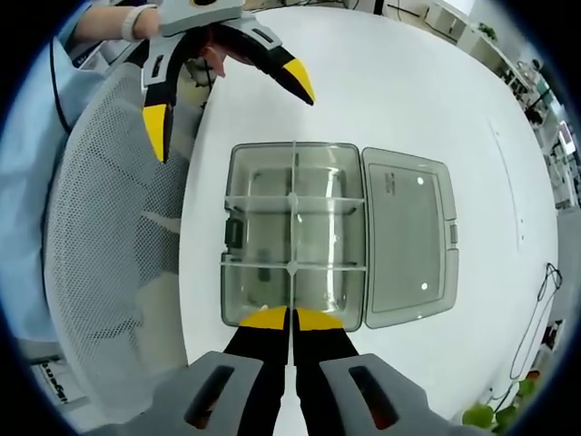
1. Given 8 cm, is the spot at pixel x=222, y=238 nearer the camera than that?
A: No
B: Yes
A
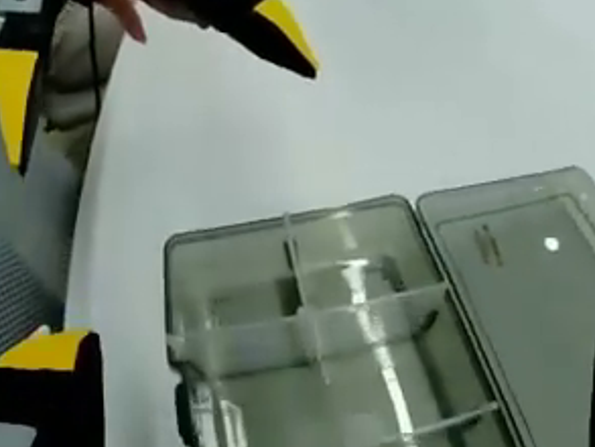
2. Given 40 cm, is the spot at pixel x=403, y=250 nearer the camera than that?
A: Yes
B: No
A
